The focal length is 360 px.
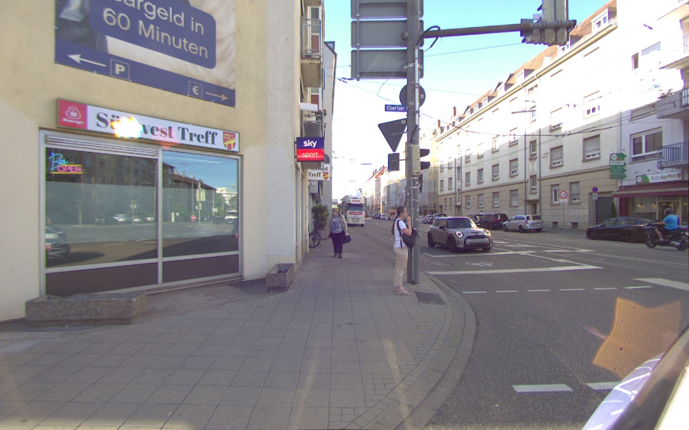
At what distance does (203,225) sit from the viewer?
281 inches

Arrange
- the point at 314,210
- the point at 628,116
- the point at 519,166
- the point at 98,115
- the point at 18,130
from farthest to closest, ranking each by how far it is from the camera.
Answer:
the point at 519,166
the point at 628,116
the point at 314,210
the point at 98,115
the point at 18,130

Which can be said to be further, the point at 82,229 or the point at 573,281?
the point at 573,281

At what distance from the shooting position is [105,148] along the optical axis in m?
5.82

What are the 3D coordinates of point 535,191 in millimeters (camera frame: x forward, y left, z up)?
(35079, -19271, 1887)

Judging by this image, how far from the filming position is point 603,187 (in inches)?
1042

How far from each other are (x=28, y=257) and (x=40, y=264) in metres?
0.17

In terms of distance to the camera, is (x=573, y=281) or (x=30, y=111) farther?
(x=573, y=281)

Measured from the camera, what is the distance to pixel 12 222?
16.3 feet

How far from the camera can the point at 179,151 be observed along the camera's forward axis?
22.2ft

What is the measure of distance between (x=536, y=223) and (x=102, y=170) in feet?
100

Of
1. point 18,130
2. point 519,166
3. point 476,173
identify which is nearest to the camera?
point 18,130

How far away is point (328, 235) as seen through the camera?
39.0ft

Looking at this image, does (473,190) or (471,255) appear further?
(473,190)

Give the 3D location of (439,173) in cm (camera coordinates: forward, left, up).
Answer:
(6417, -1788, 651)

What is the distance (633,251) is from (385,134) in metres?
10.9

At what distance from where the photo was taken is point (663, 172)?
71.6 feet

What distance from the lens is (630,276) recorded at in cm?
812

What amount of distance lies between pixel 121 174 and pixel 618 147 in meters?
30.1

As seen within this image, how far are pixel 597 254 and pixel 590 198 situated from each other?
19045mm

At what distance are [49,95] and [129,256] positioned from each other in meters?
2.61

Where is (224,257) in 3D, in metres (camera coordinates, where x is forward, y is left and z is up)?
(7.35, 2.39, -0.94)

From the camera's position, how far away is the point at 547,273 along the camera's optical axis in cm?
900
